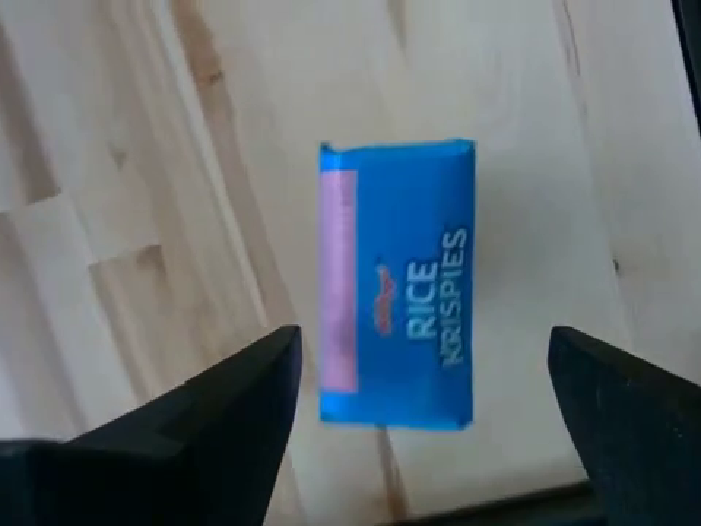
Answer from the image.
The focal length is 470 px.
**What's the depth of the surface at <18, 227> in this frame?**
0.267 m

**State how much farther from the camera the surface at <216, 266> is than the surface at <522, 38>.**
0.036 m

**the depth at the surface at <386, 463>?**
0.255 m

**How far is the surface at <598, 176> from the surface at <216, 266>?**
0.198 m

